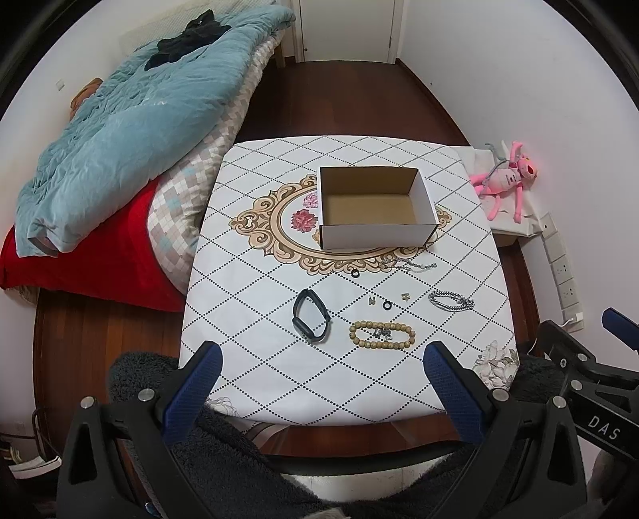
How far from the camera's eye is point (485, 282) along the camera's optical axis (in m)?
0.365

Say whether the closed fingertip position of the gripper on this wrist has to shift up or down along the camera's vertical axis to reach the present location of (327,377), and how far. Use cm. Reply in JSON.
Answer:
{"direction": "down", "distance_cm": 11.3}

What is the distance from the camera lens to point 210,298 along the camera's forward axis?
0.365m

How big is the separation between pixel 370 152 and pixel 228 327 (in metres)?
0.446

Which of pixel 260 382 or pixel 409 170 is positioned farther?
pixel 409 170

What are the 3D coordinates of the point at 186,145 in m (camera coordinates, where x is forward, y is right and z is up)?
(0.438, -0.305, 0.283)

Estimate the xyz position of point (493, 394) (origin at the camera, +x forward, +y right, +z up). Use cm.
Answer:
(6.3, 6.1, -4.4)

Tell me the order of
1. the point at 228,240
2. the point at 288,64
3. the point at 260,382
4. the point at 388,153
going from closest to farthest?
the point at 260,382 < the point at 228,240 < the point at 388,153 < the point at 288,64

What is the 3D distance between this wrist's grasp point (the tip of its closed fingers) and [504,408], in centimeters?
9.8

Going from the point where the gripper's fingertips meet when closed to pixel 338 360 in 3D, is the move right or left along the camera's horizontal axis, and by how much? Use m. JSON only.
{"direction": "right", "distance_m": 0.024}

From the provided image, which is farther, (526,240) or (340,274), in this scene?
(526,240)

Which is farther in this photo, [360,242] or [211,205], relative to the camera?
[211,205]

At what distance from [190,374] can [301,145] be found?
52.3cm

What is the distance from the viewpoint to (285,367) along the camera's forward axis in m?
0.325

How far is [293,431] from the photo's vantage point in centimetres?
64.4

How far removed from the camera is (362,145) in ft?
1.614

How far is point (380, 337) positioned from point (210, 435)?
27.2cm

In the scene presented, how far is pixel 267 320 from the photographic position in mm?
351

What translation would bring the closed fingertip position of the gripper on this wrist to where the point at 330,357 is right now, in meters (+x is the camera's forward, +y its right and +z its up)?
(0.200, 0.012, -0.086)

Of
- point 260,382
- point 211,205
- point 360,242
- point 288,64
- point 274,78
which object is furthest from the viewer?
point 288,64

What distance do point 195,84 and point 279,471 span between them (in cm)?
83.3

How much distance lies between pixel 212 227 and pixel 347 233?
0.248 metres

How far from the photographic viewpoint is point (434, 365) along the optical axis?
0.323ft

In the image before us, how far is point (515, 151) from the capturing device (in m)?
0.644

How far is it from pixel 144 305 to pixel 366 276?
24.27 inches

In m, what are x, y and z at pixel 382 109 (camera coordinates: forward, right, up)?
(1.262, 0.380, 1.019)

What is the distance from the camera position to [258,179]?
45.7 cm
